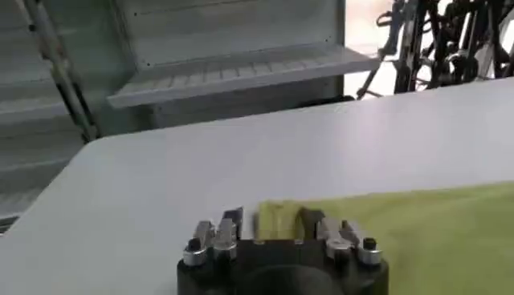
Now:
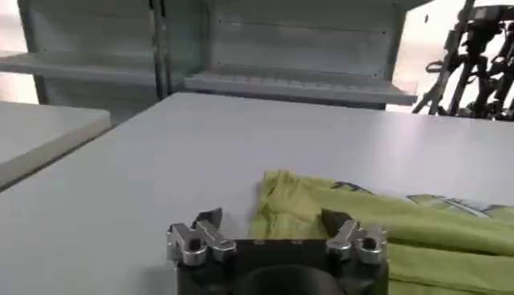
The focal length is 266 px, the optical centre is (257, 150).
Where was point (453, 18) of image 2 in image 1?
out of view
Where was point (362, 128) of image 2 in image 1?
[365, 143]
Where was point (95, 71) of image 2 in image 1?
out of view
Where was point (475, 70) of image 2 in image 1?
[427, 16]
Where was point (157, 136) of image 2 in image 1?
[49, 271]
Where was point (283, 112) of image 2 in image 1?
[249, 139]
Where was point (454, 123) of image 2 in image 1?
[461, 99]
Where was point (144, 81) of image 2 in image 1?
[54, 112]
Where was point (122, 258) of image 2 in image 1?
out of view
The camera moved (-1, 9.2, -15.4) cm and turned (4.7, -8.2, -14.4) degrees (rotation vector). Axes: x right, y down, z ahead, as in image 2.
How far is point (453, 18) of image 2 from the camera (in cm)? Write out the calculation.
Same point in image 1: out of view, so can't triangulate
Estimated depth ~ 121.0 cm
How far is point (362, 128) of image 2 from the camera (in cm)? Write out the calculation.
Same point in image 1: (365, 143)
Lens distortion: small
Corrected for the turn = (365, 143) rotated by (-4.7, 8.2, 14.4) degrees = (408, 199)
Disparity in y = 199 - 128 = 71 px
Pixels from centre = 199 - 150 = 49 px
Depth = (focal length * move down - pixels from centre * move ahead) / disparity = (266 * 9.2 - 49 * (-15.4)) / 71 = (2447.2 - (-754.6)) / 71 = 3201.8 / 71 = 45.1 cm
